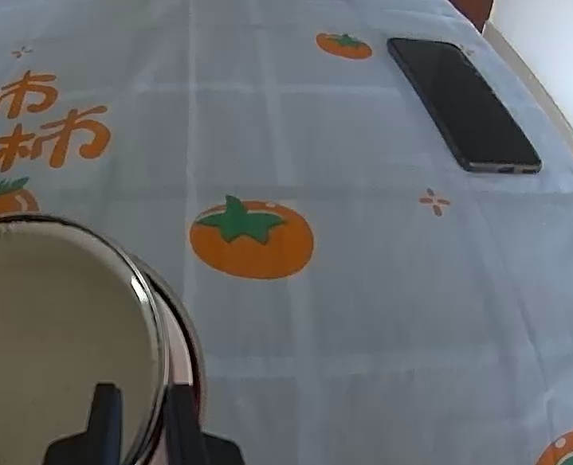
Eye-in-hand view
- Compute the norm of the vector from the red-rimmed bowl @ <179, 369> to the spot at pixel <47, 91>.
(A) 29 centimetres
(B) 49 centimetres
- A
- Which of the two, the red-rimmed bowl @ <179, 369> or the spot at pixel <501, 80>, is further from the camera?
(A) the red-rimmed bowl @ <179, 369>
(B) the spot at pixel <501, 80>
- B
- Tell me the distance from the viewpoint to the spot at pixel <24, 456>.
(A) 7 centimetres
(B) 25 centimetres
(C) 13 centimetres
(D) 48 centimetres
- C
- Does the spot at pixel <525, 456> or the spot at pixel <76, 205> sit farther from the camera?
(A) the spot at pixel <76, 205>
(B) the spot at pixel <525, 456>
- A
- What's the distance between the spot at pixel <76, 205> and the spot at pixel <24, 456>?
(A) 16 centimetres
(B) 29 centimetres
(C) 9 centimetres
- A
- Which one is deeper in the image, the spot at pixel <311, 231> or the spot at pixel <47, 91>?
(A) the spot at pixel <311, 231>
(B) the spot at pixel <47, 91>
- B
- Depth reading at the spot at pixel <535, 427>?
(A) 20 centimetres
(B) 37 centimetres
- A
